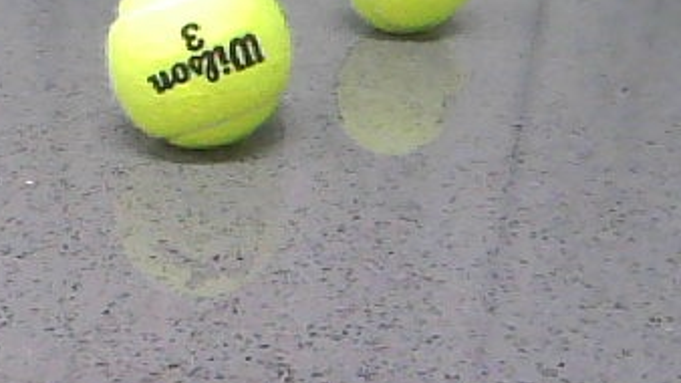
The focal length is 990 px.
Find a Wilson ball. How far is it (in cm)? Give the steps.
Location: (200, 35)
Edges: (107, 53), (291, 53)
Span in pixels = 291 - 107 = 184 px
Real span ≈ 6.6 cm
Depth = focal length × real span / span in pixels = 990 × 6.6 / 184 = 35.5 cm
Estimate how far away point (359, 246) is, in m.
0.30
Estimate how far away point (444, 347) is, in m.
0.26
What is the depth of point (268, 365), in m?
0.25
